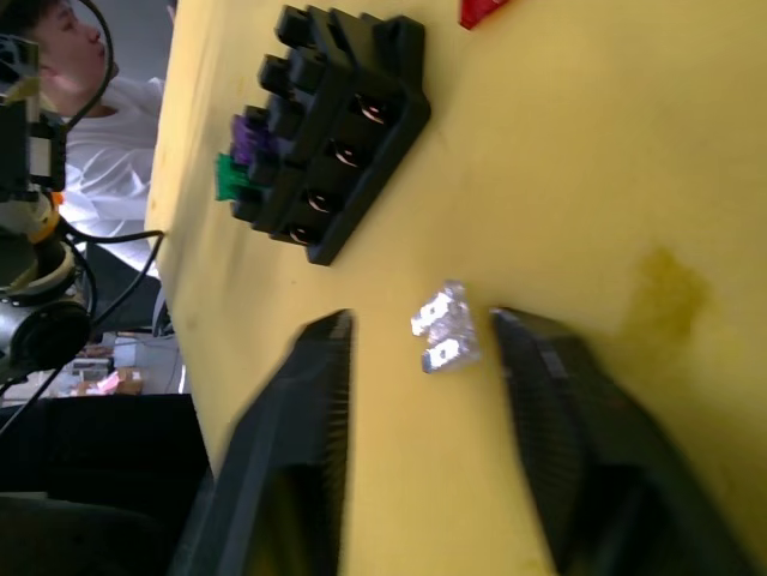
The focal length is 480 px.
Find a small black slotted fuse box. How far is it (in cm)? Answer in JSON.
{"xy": [313, 156], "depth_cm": 13.1}
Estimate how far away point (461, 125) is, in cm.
11.5
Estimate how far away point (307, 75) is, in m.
0.114
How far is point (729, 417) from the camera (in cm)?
6.8
